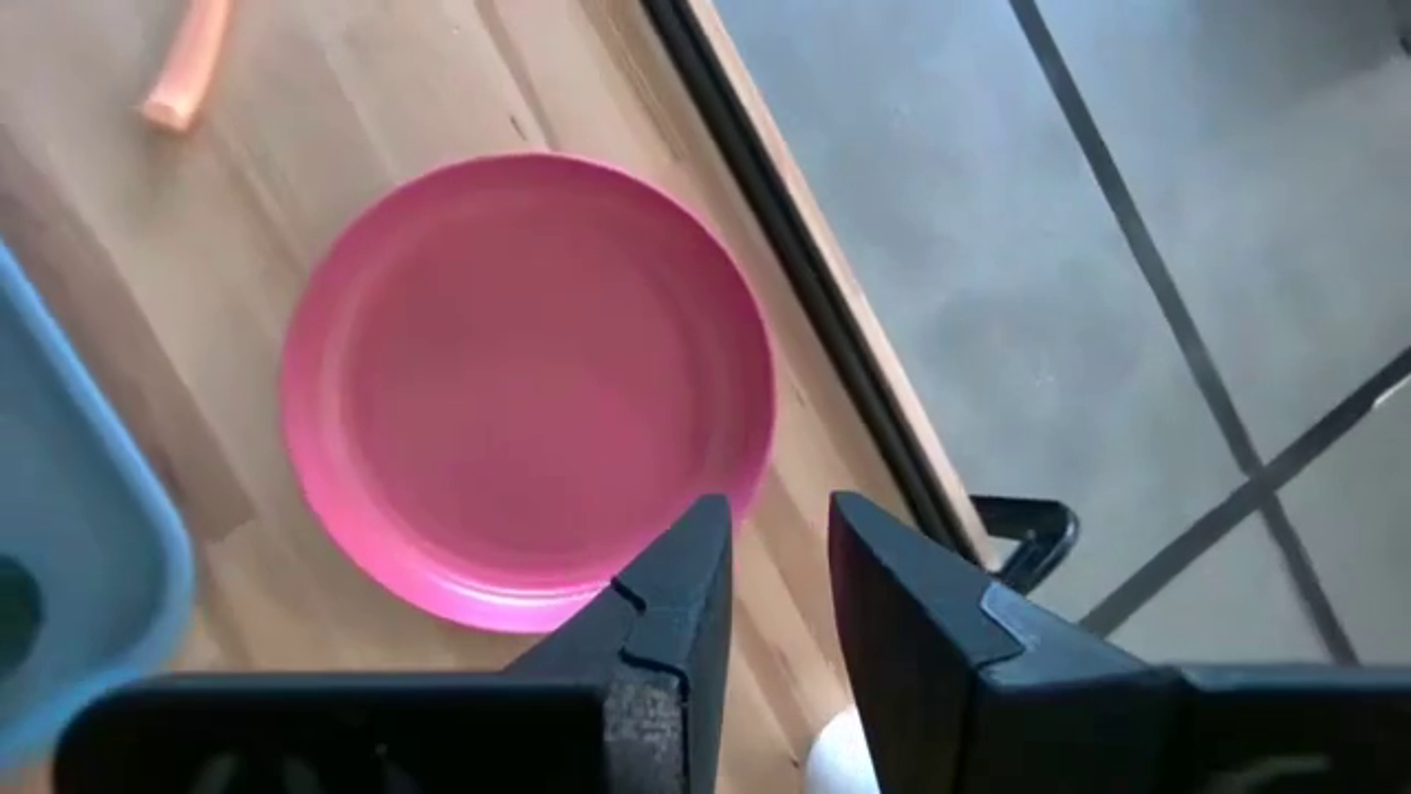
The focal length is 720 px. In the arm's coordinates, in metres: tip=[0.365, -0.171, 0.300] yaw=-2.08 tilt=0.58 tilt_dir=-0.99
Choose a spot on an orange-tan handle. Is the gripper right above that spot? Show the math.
Orange-tan handle: at (173, 100)
Spot straight below the gripper: (582, 507)
Error right in the picture ~ -0.211 m
Error up in the picture ~ 0.202 m
Picture right, in the arm's axes = (cos(yaw), sin(yaw)) = (cos(-2.08), sin(-2.08)) = (-0.487, -0.873)
Picture up, in the arm's axes = (-sin(yaw), cos(yaw)) = (0.873, -0.487)
Move = error right * picture right + error up * picture up = -0.211 * (-0.487, -0.873) + 0.202 * (0.873, -0.487) = (0.279, 0.086) m
Target = tip + move = (0.365, -0.171) + (0.279, 0.086) = (0.644, -0.085) m
Distance to move = sqrt(0.279**2 + 0.086**2) = 0.292 m
Lined up (within 0.02 m)? 0.292 >= 0.02, so no
